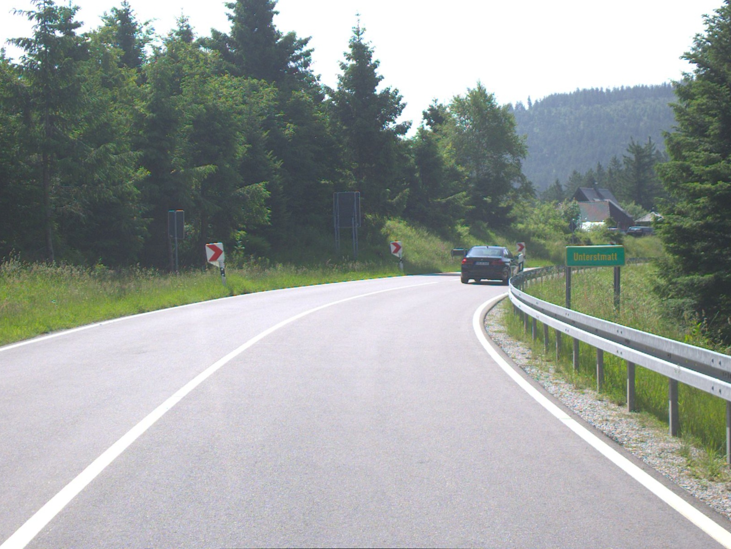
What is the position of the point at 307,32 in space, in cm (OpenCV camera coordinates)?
(-289, -1198, 7803)

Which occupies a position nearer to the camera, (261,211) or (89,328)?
(89,328)

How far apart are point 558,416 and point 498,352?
27.0 feet

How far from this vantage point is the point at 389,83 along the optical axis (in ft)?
259

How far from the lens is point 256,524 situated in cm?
855

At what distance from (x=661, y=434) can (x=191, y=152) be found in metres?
47.6

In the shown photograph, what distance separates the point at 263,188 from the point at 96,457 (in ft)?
172

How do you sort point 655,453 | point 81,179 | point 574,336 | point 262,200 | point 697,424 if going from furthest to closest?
1. point 262,200
2. point 81,179
3. point 574,336
4. point 697,424
5. point 655,453

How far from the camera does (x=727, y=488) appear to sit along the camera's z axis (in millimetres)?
10208

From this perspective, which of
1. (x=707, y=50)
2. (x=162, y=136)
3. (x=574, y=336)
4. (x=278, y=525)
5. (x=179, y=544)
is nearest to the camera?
(x=179, y=544)

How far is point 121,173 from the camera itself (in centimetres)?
4652

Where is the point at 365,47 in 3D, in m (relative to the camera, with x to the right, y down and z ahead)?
(0.02, -11.37, 79.15)

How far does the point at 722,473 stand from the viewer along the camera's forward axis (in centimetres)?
1061

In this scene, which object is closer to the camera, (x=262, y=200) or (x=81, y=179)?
(x=81, y=179)

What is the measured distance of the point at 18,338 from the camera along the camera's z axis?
80.6ft

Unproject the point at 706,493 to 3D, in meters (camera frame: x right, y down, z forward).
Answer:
(2.16, 1.38, 9.97)

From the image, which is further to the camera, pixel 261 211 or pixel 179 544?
pixel 261 211

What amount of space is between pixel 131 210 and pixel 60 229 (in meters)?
8.23

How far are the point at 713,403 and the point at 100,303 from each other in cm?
2135

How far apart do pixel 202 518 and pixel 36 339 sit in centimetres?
1636

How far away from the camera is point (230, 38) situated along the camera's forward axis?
79.0 m

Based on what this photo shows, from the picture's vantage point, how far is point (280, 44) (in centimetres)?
7967

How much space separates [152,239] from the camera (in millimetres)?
54682
